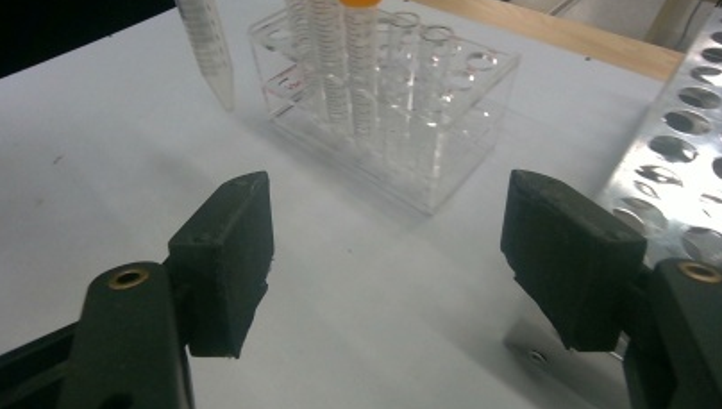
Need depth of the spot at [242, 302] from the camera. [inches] approximately 3.2 in
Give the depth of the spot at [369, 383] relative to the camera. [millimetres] approximately 182 mm
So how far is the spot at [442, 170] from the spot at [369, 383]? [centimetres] approximately 11.8 cm
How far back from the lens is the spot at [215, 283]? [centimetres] approximately 7.2 cm
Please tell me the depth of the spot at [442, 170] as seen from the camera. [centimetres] approximately 22.1 cm
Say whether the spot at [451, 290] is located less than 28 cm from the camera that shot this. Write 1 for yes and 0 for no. 1
